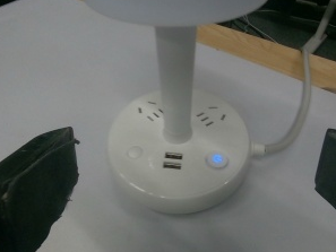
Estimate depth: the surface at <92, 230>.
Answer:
18.2 cm
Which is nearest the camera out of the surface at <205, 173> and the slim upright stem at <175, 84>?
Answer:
the slim upright stem at <175, 84>
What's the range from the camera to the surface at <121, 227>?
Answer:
18.2 cm
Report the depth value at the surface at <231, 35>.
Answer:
39.4 cm
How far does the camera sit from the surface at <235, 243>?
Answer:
17.2 cm
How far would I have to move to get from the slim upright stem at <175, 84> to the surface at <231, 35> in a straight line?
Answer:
28.6 cm
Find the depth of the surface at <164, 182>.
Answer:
17.3 cm
